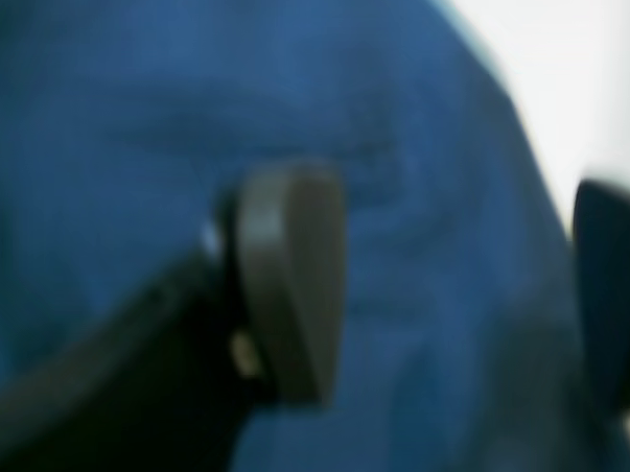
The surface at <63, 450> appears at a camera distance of 2.5 inches.
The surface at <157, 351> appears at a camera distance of 3.0 inches.
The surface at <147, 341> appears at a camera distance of 3.0 inches.
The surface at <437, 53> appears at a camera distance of 7.0 inches.
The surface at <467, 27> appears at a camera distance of 7.4 inches.
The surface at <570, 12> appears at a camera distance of 7.1 inches.
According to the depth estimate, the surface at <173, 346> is 3.2 inches from the camera.
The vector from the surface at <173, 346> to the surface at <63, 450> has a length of 0.8 inches.
